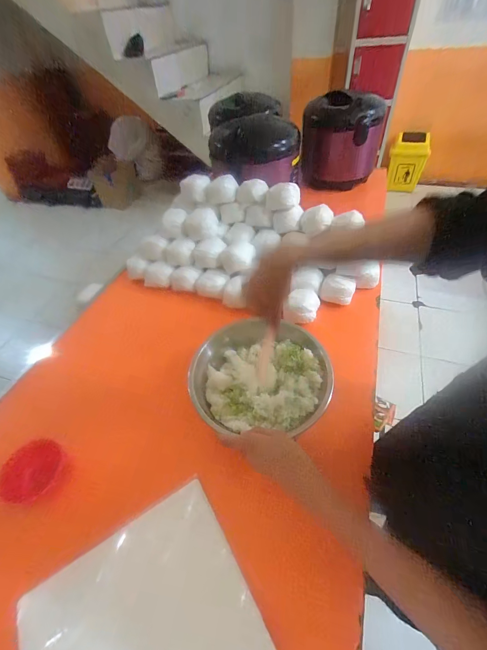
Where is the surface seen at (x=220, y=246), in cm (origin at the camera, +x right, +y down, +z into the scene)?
(-5.4, -18.8, 69.9)

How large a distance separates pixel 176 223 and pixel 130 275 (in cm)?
18.9

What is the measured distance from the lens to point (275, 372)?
20.01 inches

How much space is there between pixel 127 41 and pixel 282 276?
2230mm

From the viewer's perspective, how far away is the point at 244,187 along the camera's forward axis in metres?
0.705

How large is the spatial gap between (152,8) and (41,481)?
8.333 feet

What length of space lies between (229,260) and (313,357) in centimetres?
31.7

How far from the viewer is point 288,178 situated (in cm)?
90.3

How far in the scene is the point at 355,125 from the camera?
876mm

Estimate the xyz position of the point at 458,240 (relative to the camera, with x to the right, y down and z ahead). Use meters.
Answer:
(0.228, -0.088, 0.304)

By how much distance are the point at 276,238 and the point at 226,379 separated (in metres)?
0.401

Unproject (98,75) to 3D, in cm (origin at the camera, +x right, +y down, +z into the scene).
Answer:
(-101.1, -174.0, 201.7)

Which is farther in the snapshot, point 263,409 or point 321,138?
point 321,138

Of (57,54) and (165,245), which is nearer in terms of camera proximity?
(165,245)

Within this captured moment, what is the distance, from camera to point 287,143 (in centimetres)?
78.0

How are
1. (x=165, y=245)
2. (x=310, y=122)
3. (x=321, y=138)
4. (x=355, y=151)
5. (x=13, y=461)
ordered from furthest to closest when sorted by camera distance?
(x=355, y=151) > (x=321, y=138) > (x=310, y=122) > (x=165, y=245) > (x=13, y=461)

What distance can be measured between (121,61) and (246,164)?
5.745 ft

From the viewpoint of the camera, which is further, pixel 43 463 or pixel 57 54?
pixel 57 54

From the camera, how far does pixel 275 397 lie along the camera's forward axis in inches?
17.68

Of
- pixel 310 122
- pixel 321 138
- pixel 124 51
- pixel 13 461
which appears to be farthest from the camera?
pixel 124 51

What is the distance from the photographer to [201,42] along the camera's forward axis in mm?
2022

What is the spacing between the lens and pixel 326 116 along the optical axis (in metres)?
0.825

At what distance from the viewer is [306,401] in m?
0.455
